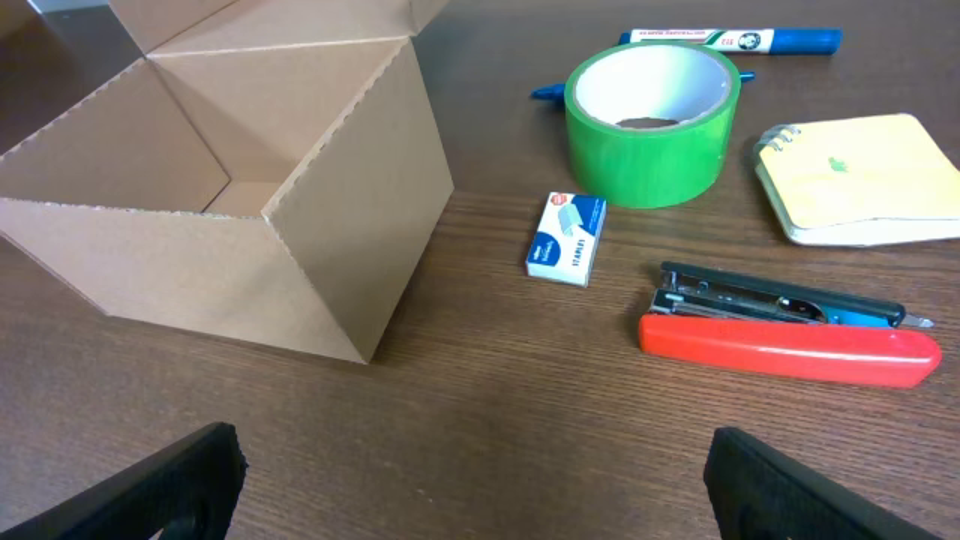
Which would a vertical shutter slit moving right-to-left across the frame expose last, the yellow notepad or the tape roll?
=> the tape roll
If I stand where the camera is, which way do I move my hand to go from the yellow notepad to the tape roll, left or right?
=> left
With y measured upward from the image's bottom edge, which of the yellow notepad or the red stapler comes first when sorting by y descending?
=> the yellow notepad
